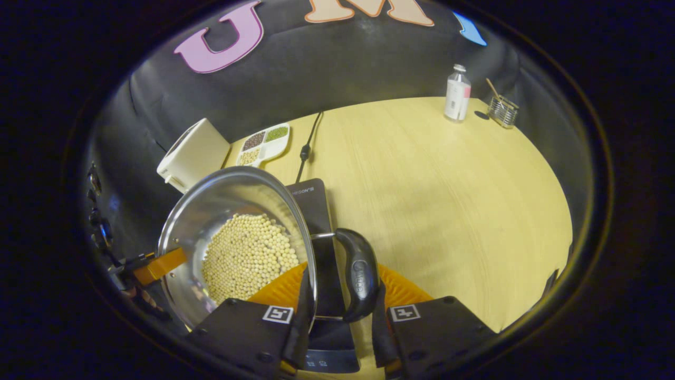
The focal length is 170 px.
(1) Check whether the distance from the camera to the spot at <343, 169> is below 20 centimeters. Answer in JSON.
Solution: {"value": false}
(2) Let me know the depth of the spot at <413, 297>. (Unit: cm) Answer in JSON.
Solution: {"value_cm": 7.9}
(3) Tell me the distance from the camera to the spot at <252, 147>. (Unit: cm) Answer in JSON.
Solution: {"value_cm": 41.1}
(4) Estimate the distance from the camera to the spot at <314, 239>. (Unit: cm) Answer in JSON.
Solution: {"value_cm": 19.5}
(5) Am I right that the spot at <431, 266> is closer to the camera than the spot at <219, 226>, or not? Answer in JSON.
Solution: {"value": true}
(6) Depth reading at the spot at <268, 270> (cm)? Answer in JSON.
Solution: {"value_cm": 18.0}
(7) Estimate, in the real 3D scene, the distance from the spot at <252, 147> to the spot at <314, 239>. (Unit: cm) Answer in JSON.
Solution: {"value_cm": 36.6}
